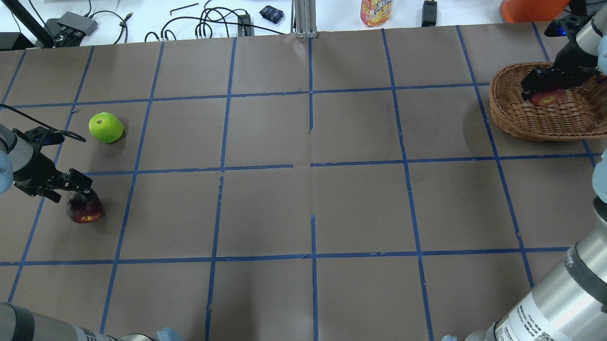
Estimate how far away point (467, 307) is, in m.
0.722
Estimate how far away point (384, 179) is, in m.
0.861
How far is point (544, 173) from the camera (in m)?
0.836
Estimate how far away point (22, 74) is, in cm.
108.5
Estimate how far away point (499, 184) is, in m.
0.836
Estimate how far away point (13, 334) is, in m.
0.319
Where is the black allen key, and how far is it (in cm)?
(192, 5), 128.2 cm
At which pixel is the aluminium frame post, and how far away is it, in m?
(305, 10), 0.975 m
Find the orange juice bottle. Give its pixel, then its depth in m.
(372, 13), 1.160 m
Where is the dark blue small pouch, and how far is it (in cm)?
(274, 14), 120.4 cm
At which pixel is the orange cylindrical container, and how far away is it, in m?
(511, 11), 1.106 m
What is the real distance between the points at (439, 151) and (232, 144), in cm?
56.1
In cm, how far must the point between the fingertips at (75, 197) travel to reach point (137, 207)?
14.2
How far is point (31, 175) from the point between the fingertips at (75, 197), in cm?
15.1
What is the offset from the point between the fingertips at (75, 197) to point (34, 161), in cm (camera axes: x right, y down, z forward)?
0.0, -8.6, -12.6
